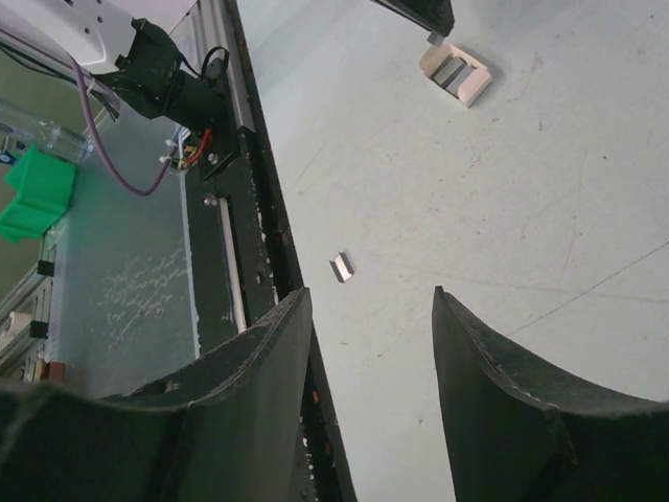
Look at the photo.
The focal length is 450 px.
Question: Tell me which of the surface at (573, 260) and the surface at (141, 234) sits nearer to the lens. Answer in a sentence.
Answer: For the surface at (573, 260) versus the surface at (141, 234), closer to the camera is the surface at (573, 260).

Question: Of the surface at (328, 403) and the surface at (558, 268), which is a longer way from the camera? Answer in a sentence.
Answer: Checking the surface at (328, 403) against the surface at (558, 268), the farther from the camera turns out to be the surface at (328, 403).

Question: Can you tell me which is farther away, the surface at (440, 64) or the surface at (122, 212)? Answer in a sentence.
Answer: Of the two, the surface at (440, 64) and the surface at (122, 212), the farther is the surface at (122, 212).

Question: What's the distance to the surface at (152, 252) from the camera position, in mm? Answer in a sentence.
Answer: The depth of the surface at (152, 252) is 630mm.

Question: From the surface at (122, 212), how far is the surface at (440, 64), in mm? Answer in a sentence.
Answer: The real-world distance between the surface at (122, 212) and the surface at (440, 64) is approximately 554mm.

